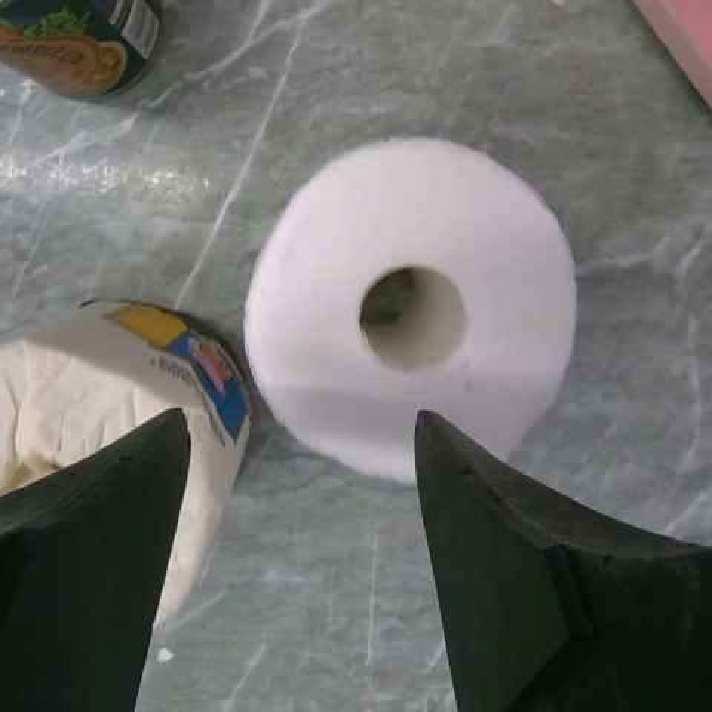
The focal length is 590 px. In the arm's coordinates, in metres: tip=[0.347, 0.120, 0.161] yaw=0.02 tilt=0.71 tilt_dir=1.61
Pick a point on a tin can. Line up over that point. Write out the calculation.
Tin can: at (82, 48)
Spot straight below the gripper: (307, 385)
Error right in the picture: about -0.084 m
Error up in the picture: about 0.119 m
Picture right, in the arm's axes = (cos(yaw), sin(yaw)) = (cos(0.02), sin(0.02)) = (1.000, 0.020)
Picture up, in the arm's axes = (-sin(yaw), cos(yaw)) = (-0.020, 1.000)
Move = error right * picture right + error up * picture up = -0.084 * (1.000, 0.020) + 0.119 * (-0.020, 1.000) = (-0.086, 0.117) m
Goal = tip + move = (0.347, 0.120) + (-0.086, 0.117) = (0.261, 0.237) m
Distance to move = sqrt((-0.086)^2 + 0.117^2) = 0.145 m
Lined up already (within 0.02 m)? 0.145 >= 0.02, so no
